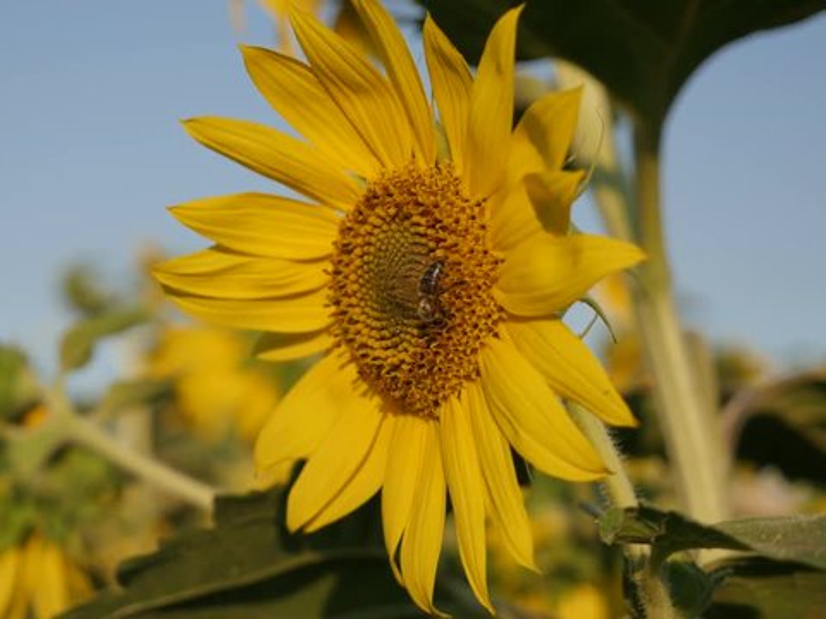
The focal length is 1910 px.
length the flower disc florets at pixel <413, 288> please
5.1cm
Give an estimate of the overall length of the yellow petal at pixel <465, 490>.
4.0cm
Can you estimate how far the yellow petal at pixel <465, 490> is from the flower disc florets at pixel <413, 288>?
5.5cm
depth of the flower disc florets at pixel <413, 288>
40.2cm
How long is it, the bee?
1.3cm
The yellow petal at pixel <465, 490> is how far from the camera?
36.4cm
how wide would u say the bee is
0.5cm
